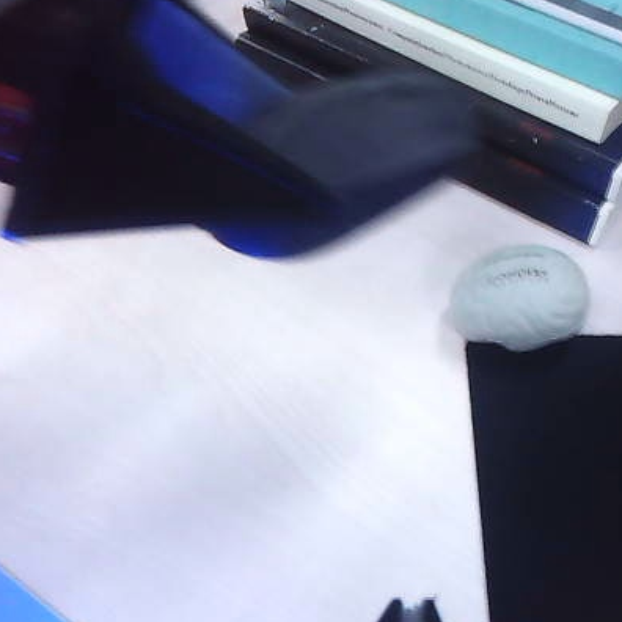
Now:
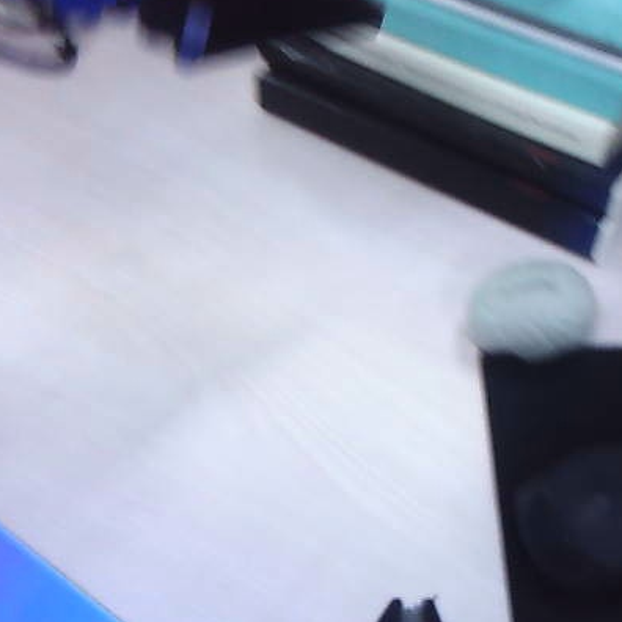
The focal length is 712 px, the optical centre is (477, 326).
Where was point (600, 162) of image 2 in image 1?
[599, 140]
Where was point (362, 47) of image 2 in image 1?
[347, 11]
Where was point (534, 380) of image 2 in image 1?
[523, 370]
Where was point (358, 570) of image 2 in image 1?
[330, 570]
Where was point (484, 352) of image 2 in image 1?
[468, 341]
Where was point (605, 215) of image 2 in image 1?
[602, 196]
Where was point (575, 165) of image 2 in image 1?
[572, 142]
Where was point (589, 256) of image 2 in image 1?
[583, 239]
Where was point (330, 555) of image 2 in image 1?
[301, 552]
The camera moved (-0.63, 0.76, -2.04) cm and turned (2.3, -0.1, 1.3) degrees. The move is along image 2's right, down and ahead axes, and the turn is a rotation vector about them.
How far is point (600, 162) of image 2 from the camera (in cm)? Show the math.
Same point in image 1: (599, 140)
Lens distortion: small
With the camera's turn undone = (599, 140) rotated by (-2.3, 0.1, -1.3) degrees = (595, 167)
Shift in x = 595 - 600 = -5 px, too small to triangulate
Depth by eye ~ 46.5 cm
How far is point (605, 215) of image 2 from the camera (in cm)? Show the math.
Same point in image 1: (602, 196)
Lens distortion: small
With the camera's turn undone = (602, 196) rotated by (-2.3, 0.1, -1.3) degrees = (600, 223)
Shift in y = 223 - 215 = 8 px, too small to triangulate
Depth by eye ~ 46.2 cm
